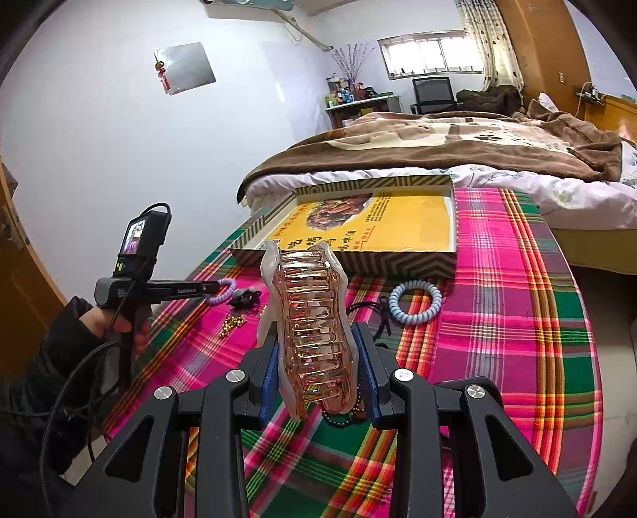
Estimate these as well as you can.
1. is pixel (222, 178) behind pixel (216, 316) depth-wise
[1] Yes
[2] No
[1] Yes
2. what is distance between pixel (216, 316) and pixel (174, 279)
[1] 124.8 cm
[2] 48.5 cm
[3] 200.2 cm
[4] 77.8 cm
[1] 124.8 cm
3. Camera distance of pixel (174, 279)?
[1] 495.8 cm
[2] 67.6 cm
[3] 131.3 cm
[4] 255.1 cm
[3] 131.3 cm
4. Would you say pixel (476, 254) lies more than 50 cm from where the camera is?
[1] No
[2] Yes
[1] No
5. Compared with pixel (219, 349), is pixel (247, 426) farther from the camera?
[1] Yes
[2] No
[2] No
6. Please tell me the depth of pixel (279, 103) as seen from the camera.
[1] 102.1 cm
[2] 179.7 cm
[2] 179.7 cm
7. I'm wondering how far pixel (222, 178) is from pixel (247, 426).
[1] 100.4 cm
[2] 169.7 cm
[2] 169.7 cm
